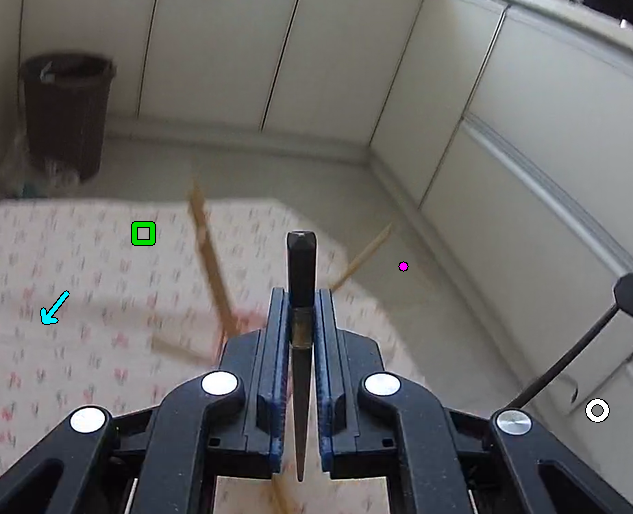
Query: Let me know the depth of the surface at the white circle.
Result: around 658 mm
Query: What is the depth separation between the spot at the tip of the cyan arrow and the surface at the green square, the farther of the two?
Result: around 150 mm
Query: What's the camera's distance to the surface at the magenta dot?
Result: around 1140 mm
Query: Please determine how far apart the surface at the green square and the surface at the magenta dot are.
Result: around 763 mm
